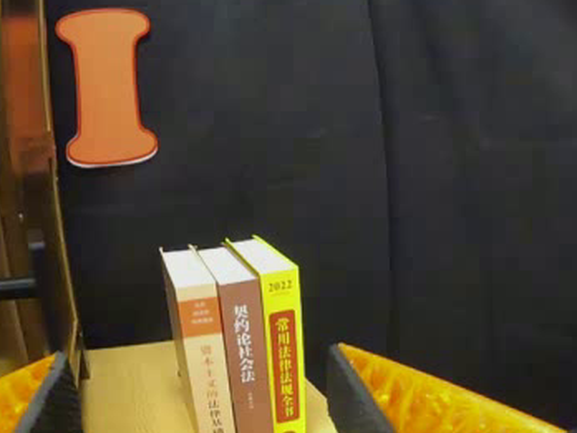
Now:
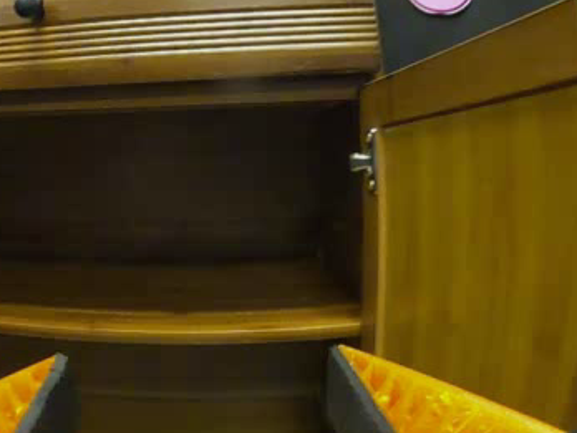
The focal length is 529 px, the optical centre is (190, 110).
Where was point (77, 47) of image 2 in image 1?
out of view
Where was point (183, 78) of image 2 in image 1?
out of view
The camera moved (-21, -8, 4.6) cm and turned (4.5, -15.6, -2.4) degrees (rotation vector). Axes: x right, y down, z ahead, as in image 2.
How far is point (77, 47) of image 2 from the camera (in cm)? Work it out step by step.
In image 1: out of view, so can't triangulate
Estimated depth ≈ 43.7 cm
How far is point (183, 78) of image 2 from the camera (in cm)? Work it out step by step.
In image 1: out of view, so can't triangulate
Estimated depth ≈ 42.9 cm
